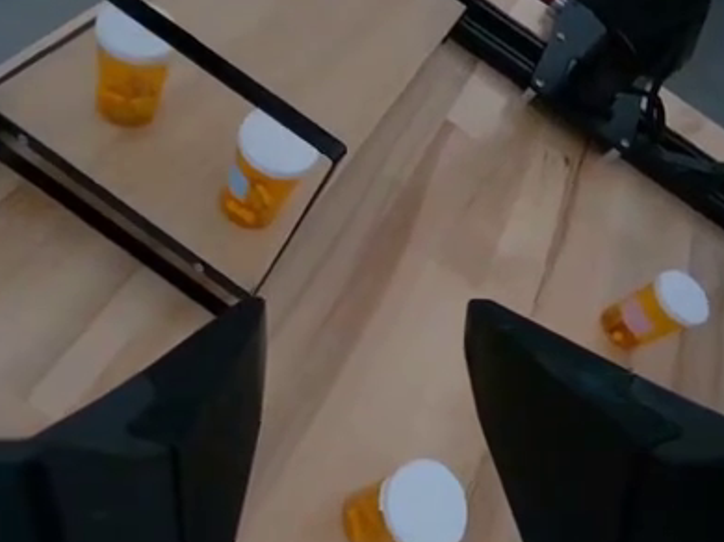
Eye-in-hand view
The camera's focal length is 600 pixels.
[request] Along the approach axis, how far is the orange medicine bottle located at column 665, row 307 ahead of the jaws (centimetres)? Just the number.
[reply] 30.4
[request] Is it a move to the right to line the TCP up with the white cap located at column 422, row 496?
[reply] Yep
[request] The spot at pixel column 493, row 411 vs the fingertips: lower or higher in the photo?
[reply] Lower
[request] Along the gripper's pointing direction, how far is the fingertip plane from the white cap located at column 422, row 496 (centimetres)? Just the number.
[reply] 13.9
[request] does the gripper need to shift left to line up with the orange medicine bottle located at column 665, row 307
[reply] Nope
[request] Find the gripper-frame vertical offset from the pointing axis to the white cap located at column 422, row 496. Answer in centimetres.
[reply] 17.3 down
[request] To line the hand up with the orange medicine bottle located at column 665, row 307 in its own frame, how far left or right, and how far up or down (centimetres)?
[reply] 24.6 to the right, 15.3 down
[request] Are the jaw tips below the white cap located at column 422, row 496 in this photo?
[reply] Nope
